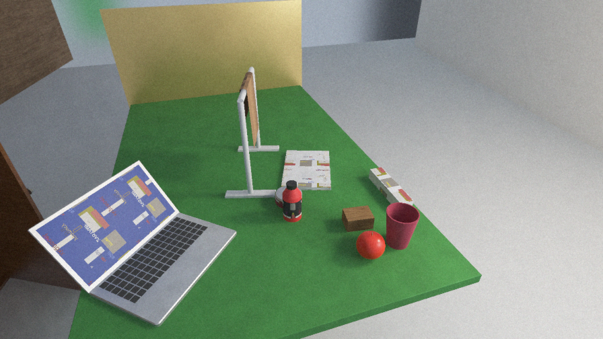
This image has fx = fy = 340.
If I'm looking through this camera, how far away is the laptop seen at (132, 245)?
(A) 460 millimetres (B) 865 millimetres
B
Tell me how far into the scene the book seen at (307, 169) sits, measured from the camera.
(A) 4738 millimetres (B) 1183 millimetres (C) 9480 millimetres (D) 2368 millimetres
B
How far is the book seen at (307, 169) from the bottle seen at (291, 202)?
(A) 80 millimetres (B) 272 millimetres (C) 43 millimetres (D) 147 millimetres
B
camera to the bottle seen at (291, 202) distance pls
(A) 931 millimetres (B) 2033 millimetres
A
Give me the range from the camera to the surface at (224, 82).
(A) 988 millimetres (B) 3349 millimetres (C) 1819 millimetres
C
